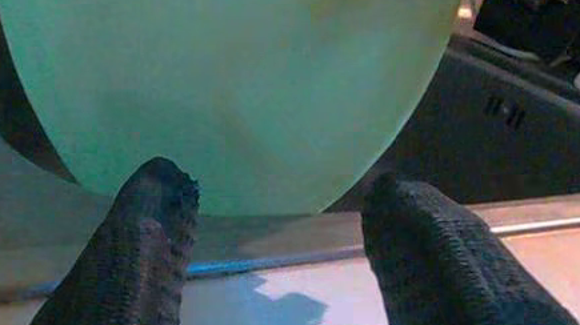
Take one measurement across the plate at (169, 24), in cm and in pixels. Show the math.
Physical size ≈ 15.1 cm
Edges: (4, 24), (451, 24)
Size in pixels = 451 − 4 = 447 px
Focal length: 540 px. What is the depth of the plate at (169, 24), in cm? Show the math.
Distance from the camera = focal length × physical size ÷ size in pixels = 540 × 15.1 ÷ 447 = 18.2 cm
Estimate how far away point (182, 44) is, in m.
0.18
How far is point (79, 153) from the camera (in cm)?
20.0
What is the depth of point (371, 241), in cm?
9.8
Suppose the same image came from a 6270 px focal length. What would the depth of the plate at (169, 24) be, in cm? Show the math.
Distance from the camera = focal length × physical size ÷ size in pixels = 6270 × 15.1 ÷ 447 = 211.8 cm
